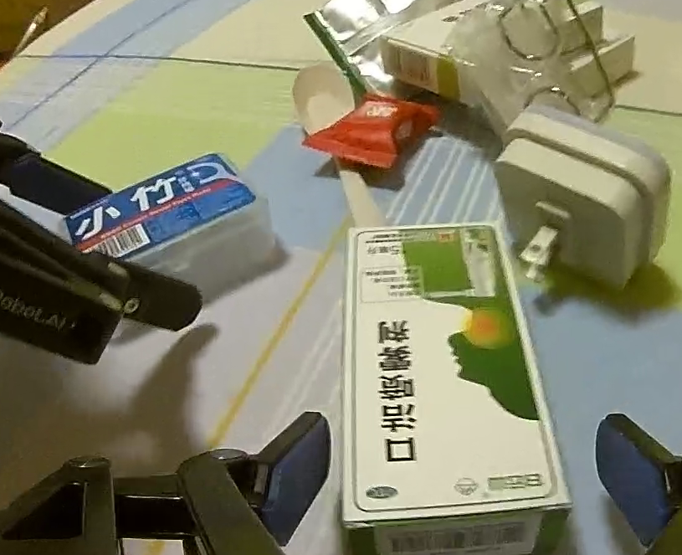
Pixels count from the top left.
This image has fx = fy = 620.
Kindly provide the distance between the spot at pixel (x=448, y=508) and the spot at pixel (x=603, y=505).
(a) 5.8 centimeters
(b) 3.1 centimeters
a

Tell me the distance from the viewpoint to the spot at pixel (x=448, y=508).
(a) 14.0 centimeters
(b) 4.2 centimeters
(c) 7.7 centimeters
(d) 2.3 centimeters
a

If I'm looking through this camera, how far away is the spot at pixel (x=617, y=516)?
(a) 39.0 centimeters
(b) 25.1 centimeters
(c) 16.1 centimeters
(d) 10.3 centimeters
c

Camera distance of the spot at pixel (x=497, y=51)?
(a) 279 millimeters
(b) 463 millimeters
a

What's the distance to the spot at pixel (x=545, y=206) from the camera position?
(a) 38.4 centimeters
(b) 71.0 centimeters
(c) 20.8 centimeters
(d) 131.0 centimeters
c

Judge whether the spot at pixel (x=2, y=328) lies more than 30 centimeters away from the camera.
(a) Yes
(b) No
b

